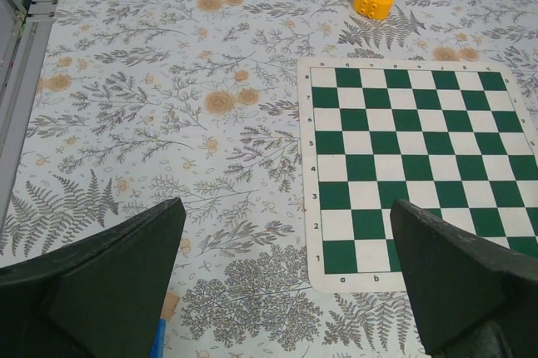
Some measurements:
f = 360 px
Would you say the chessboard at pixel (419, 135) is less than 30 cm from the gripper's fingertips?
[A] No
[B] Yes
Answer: [A] No
